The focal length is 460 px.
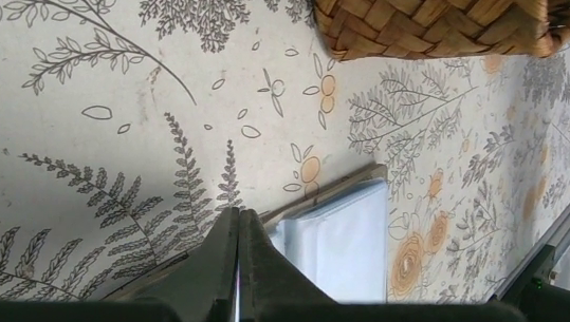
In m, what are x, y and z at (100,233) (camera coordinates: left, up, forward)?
(0.053, -0.021, 0.127)

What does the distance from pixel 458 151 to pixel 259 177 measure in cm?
19.2

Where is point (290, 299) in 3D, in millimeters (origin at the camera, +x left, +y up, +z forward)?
(-1, -23, 77)

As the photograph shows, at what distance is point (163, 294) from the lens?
0.077 m

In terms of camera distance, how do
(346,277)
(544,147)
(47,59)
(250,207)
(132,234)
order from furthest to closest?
(544,147) → (346,277) → (250,207) → (132,234) → (47,59)

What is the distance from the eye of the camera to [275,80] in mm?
171

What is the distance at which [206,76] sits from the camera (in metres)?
0.147

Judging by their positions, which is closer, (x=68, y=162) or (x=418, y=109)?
(x=68, y=162)

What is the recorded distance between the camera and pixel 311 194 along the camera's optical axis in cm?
20.0

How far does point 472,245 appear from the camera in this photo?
0.373 meters

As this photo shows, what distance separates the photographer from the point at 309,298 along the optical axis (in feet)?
0.258

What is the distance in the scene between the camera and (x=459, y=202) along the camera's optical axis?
33.5 centimetres

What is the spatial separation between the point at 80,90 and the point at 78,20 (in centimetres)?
1.8

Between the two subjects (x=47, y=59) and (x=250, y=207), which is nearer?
(x=47, y=59)

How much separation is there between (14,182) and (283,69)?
0.335 ft

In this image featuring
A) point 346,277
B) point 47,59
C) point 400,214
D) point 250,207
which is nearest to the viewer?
point 47,59

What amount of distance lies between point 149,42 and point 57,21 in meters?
0.027

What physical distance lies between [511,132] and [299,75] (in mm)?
286

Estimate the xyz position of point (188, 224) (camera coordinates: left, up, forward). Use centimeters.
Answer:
(3.3, -2.1, 15.2)

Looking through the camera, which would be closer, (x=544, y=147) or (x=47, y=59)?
(x=47, y=59)

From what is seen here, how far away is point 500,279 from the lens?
45.5 cm

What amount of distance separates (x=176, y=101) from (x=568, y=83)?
0.520 metres

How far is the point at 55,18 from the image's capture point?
108 mm
